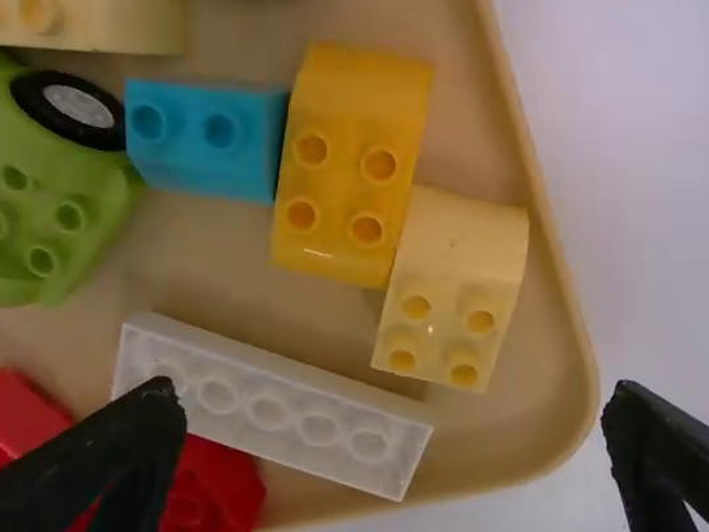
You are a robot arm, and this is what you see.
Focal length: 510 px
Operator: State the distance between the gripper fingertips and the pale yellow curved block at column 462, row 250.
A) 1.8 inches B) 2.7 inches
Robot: A) 1.8 inches
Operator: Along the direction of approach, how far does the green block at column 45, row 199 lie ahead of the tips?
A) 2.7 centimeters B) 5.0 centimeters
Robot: B) 5.0 centimeters
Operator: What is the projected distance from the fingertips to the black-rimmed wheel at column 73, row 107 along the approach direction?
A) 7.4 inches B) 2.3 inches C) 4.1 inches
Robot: B) 2.3 inches
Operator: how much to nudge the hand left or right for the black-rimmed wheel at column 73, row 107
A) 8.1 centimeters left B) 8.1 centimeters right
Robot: A) 8.1 centimeters left
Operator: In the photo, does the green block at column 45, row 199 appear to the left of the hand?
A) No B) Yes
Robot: B) Yes
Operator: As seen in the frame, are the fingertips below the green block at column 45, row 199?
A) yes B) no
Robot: A) yes
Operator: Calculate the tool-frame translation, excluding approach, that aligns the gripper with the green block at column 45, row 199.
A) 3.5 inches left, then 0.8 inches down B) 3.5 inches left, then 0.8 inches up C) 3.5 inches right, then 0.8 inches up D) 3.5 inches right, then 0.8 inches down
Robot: B) 3.5 inches left, then 0.8 inches up
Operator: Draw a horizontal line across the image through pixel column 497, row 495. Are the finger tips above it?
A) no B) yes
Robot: B) yes
